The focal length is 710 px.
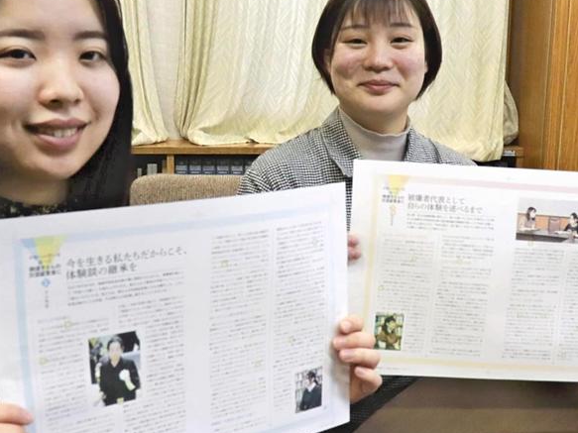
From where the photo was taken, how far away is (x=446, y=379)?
3.75 feet

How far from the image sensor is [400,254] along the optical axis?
1.01 metres

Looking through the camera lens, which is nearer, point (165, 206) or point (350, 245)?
point (165, 206)

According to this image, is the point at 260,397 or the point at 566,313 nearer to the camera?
the point at 260,397

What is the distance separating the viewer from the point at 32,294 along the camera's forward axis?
66 centimetres

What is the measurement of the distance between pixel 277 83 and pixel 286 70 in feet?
0.25

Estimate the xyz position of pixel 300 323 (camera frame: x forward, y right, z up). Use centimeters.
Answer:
(86, 1, -13)

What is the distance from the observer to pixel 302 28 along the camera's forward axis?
342cm

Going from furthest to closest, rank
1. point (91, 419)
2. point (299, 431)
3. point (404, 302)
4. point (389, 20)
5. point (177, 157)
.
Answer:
point (177, 157) > point (389, 20) > point (404, 302) > point (299, 431) > point (91, 419)

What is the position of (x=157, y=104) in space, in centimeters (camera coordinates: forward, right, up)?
(345, -65, 55)

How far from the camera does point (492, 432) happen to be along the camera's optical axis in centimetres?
95

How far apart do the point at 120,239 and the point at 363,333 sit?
350 millimetres

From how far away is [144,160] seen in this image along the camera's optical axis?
11.1 feet

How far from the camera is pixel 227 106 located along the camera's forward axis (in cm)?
345

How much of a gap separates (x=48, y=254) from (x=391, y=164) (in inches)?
20.0

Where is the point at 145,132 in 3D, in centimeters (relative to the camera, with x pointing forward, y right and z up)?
(334, -68, 40)

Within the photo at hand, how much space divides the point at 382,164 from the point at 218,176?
102 centimetres

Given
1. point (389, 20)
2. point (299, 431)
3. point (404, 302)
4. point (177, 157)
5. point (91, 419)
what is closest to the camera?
point (91, 419)

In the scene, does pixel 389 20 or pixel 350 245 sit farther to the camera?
pixel 389 20

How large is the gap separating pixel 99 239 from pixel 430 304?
0.51 meters

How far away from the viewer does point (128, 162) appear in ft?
3.15

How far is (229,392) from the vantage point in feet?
2.61

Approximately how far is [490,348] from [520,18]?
9.66 ft
